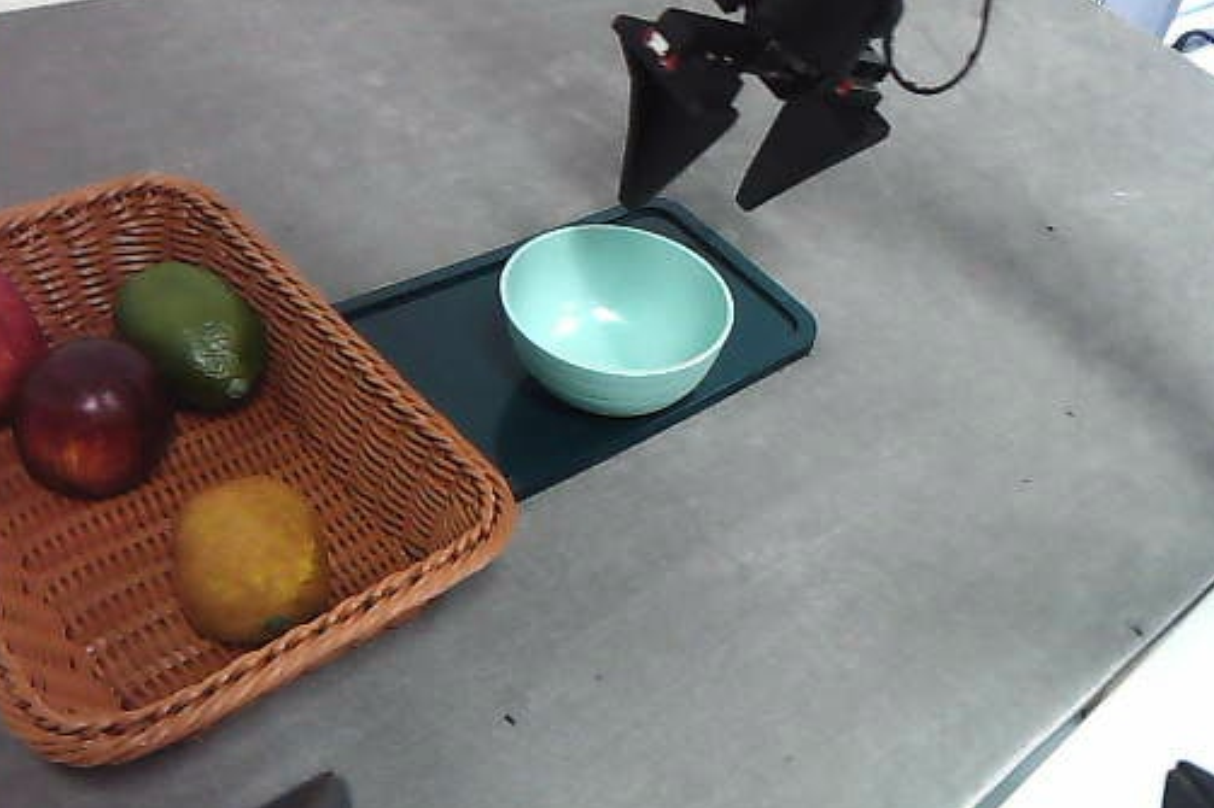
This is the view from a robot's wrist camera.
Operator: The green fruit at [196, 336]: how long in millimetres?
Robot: 76 mm.
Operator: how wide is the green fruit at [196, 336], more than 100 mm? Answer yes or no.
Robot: No.
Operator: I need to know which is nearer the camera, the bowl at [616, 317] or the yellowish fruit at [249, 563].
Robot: The yellowish fruit.
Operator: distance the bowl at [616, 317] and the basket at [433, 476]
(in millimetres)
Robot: 192 mm.
